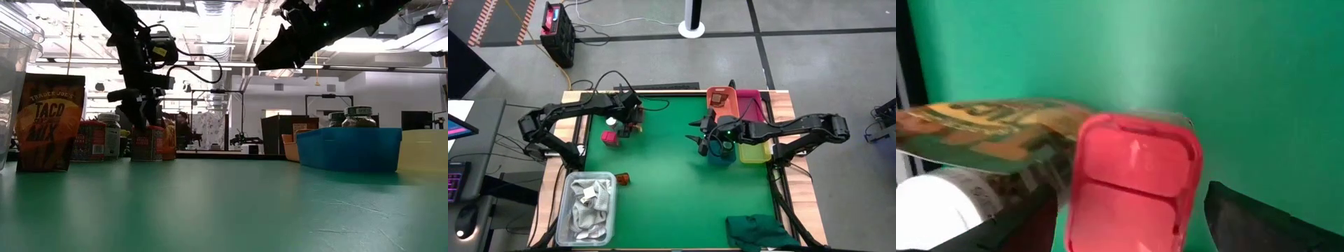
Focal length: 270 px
[INFO] TCP correction for the taco mix packet at column 995, row 134: left: 2 inches and up: 1 inch
[INFO] gap fingertips the white-capped jar at column 936, row 215: 3 inches
